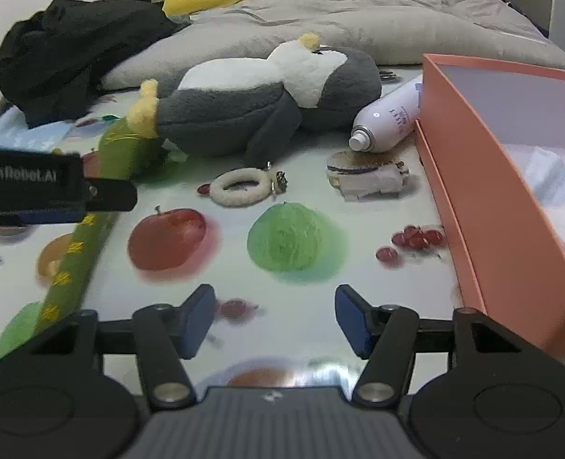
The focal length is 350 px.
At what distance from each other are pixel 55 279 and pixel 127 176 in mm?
164

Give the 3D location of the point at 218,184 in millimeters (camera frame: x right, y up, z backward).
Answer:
(-70, 49, -378)

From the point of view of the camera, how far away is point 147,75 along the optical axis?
62.7cm

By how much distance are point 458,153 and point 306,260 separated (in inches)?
6.28

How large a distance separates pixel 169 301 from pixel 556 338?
27.4 centimetres

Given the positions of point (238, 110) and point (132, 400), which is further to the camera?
point (238, 110)

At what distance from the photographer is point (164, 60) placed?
62.1cm

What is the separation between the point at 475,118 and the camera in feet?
0.719

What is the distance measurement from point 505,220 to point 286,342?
0.552 feet

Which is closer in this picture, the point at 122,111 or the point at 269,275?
the point at 269,275

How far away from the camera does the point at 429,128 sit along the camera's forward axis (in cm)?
35.2

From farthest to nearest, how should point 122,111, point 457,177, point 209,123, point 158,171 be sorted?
point 122,111, point 158,171, point 209,123, point 457,177

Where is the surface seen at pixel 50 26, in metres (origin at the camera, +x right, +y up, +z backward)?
(-0.521, 0.446, -0.549)

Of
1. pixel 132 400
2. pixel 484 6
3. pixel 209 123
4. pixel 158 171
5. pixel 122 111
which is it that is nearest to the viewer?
pixel 132 400

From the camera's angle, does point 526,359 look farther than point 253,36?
No

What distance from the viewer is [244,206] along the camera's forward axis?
0.362 meters

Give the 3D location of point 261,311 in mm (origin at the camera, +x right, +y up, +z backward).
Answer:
(-16, -63, -263)

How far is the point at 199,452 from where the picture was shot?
0.043 m

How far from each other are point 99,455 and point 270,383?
0.194 metres

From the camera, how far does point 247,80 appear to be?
1.236ft

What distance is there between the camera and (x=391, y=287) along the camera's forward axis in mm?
268

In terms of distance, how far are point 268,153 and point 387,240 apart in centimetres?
17.5

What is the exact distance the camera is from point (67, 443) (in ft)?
0.127
